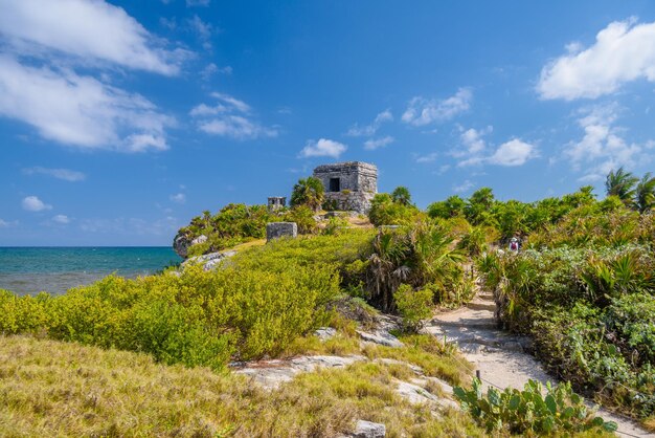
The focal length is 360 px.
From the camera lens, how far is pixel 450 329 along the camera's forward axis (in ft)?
32.6

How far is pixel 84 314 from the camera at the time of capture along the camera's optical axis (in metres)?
4.96

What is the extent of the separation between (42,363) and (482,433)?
4841mm

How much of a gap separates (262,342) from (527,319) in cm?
696

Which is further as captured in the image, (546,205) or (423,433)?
(546,205)

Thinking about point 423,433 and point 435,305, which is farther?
point 435,305

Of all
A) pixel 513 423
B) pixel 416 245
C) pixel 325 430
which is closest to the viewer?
pixel 325 430

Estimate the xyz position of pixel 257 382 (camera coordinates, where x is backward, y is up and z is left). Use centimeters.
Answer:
(-439, -202, 86)

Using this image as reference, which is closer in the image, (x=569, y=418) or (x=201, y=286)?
(x=569, y=418)

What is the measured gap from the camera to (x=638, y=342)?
6660mm

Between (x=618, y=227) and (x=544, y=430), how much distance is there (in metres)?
10.4

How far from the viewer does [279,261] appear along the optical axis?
1120 cm

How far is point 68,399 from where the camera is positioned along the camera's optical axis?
2863mm

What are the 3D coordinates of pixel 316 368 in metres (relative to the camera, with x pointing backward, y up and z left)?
(-5.54, -2.32, 0.17)

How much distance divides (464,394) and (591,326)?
4.52 metres

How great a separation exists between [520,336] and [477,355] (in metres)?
1.46

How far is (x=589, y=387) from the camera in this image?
6.41 m

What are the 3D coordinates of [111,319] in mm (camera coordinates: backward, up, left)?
(-4820, -1353, 2925)

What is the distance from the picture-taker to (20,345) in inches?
160

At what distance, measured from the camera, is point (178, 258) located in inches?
3135

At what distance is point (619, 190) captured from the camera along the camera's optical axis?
40.5 metres

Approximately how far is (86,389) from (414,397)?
4.00 m

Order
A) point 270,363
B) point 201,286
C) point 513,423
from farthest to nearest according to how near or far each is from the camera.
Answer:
point 201,286, point 270,363, point 513,423
